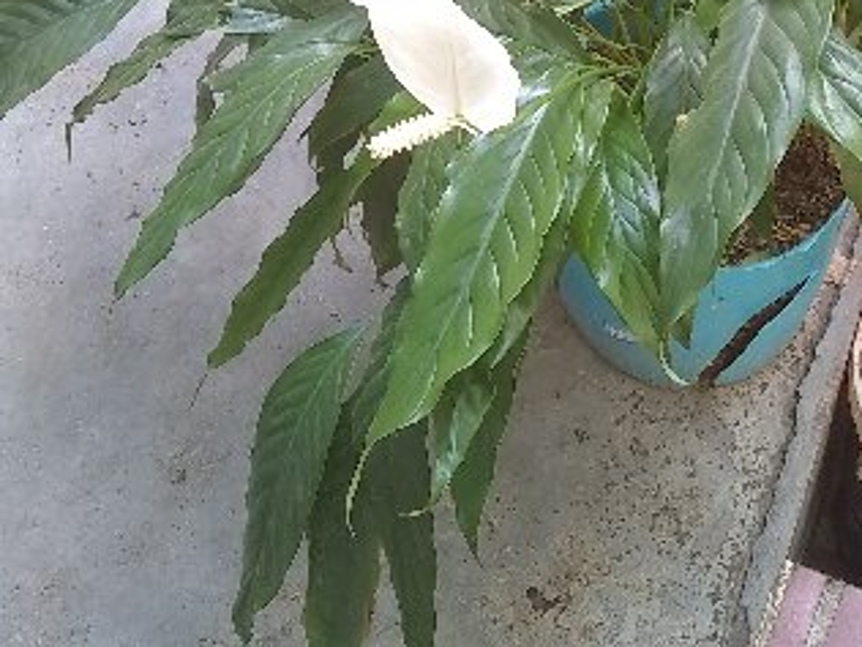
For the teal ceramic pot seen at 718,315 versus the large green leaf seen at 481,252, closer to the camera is the large green leaf.
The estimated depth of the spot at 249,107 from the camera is 1.3 m.
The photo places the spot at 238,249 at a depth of 1.7 m.
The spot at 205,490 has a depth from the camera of 1.5 m.
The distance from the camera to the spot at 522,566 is 1.5 m.
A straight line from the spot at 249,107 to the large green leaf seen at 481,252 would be 0.2 m long.
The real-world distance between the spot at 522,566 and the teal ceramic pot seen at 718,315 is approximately 0.2 m.
